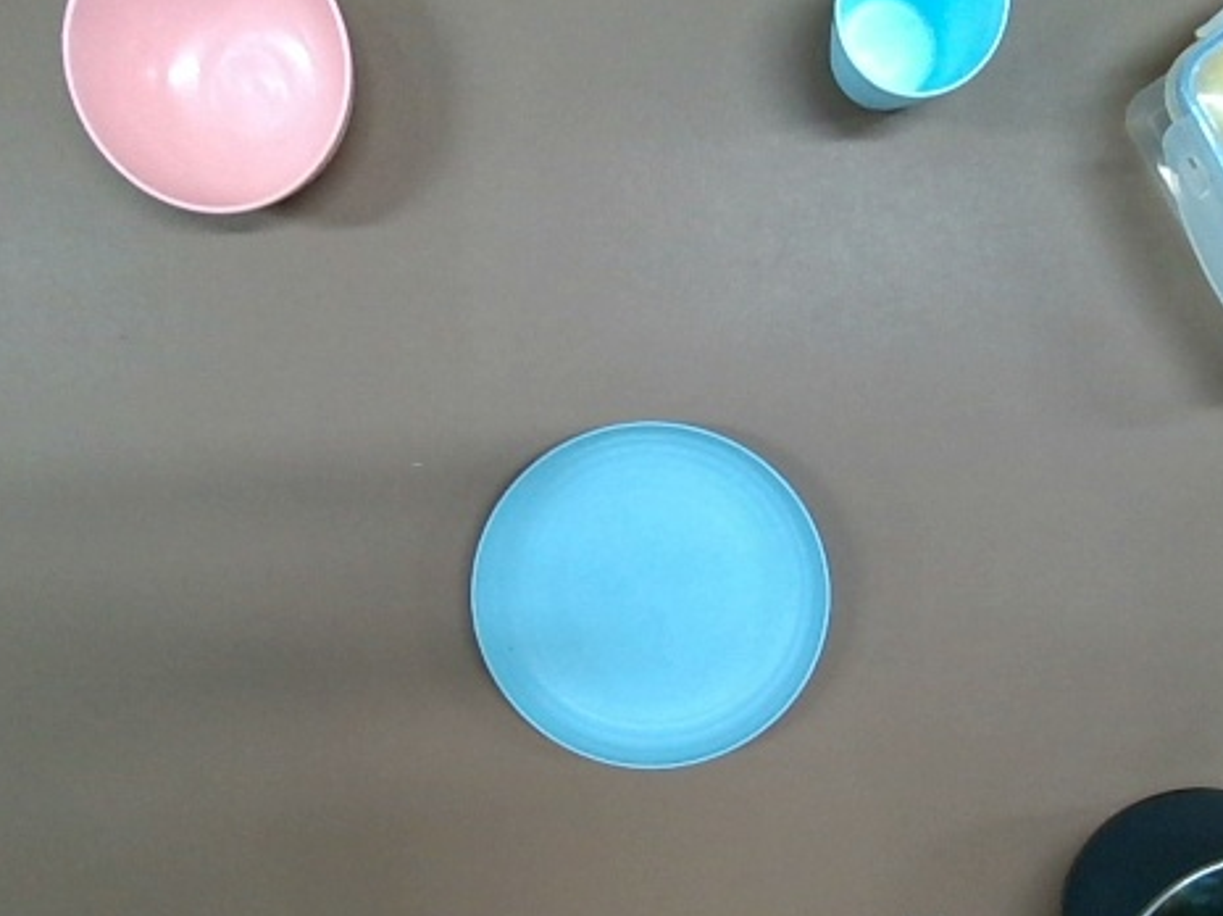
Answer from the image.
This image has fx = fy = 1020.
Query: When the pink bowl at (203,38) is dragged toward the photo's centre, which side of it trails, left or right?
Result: left
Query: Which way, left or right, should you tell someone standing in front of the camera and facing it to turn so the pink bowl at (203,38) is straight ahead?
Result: right
